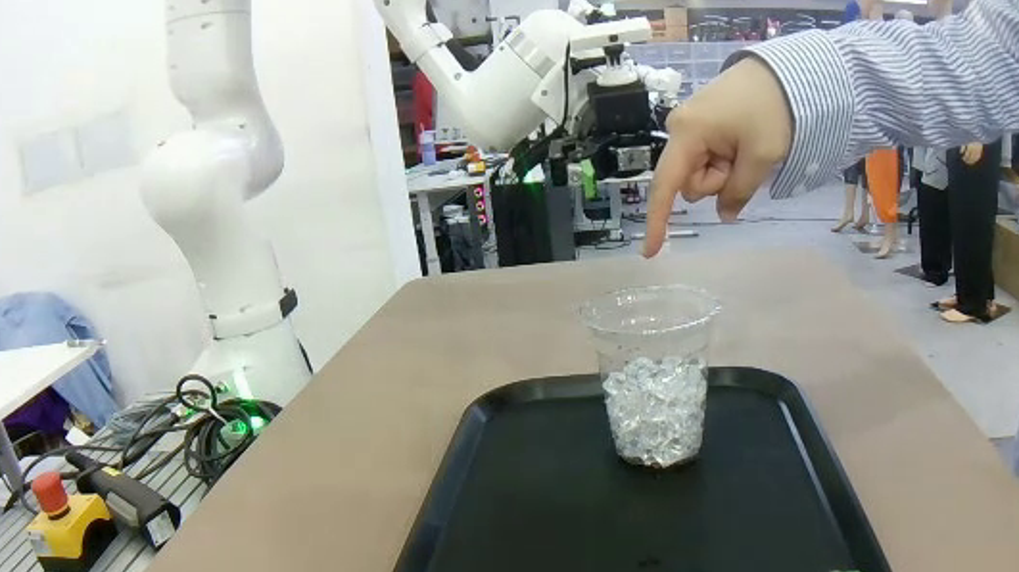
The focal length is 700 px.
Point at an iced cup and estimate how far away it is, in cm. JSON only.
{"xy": [651, 331], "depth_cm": 40.1}
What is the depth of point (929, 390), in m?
0.49
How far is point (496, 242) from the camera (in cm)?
333.3
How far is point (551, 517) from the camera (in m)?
0.41
